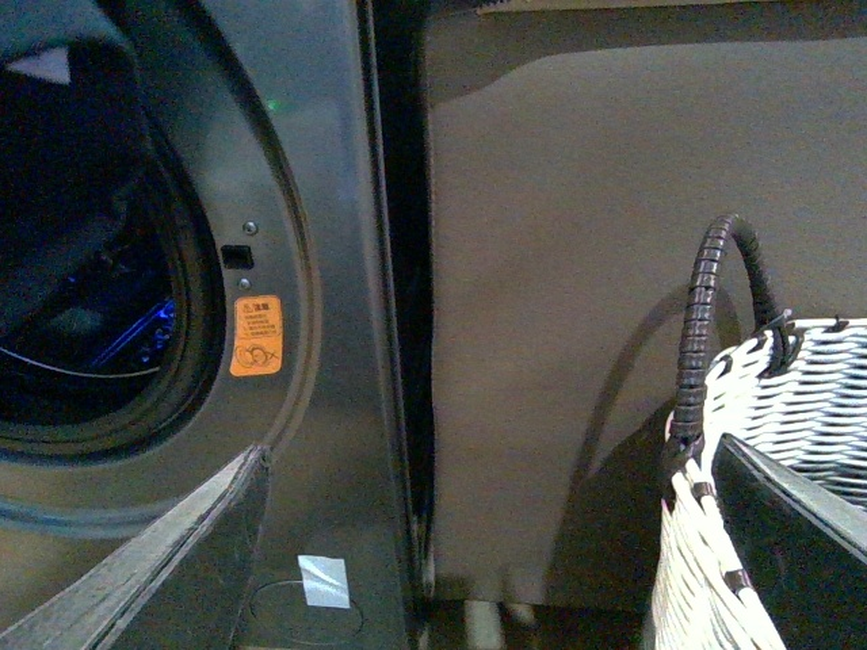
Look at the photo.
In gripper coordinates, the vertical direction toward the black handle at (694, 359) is down.
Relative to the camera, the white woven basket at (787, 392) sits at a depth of 33 cm.
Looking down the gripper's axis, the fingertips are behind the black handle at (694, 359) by 10 cm.
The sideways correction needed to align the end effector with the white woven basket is 21 cm to the right.
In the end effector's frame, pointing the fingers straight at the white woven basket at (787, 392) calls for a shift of 21 cm to the right and 13 cm down.
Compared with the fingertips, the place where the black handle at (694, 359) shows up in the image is higher.
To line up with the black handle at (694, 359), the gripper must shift right.
